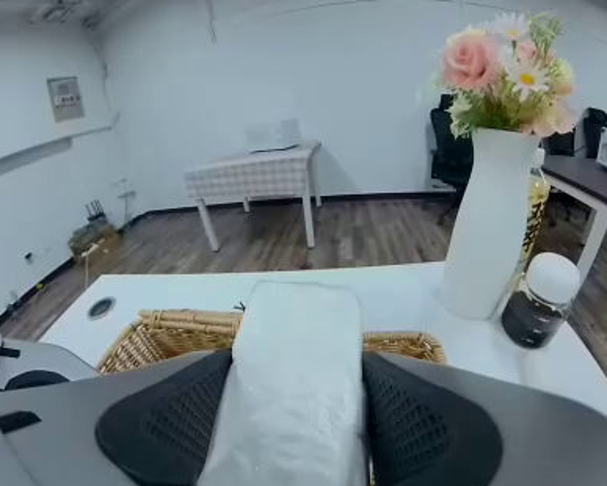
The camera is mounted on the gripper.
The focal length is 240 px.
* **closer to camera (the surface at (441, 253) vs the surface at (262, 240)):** the surface at (441, 253)
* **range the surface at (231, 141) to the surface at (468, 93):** 271 centimetres
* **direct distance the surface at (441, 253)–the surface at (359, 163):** 128 centimetres
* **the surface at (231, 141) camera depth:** 249 centimetres
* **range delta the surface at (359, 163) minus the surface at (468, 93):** 224 centimetres
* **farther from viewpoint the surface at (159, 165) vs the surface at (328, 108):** the surface at (159, 165)
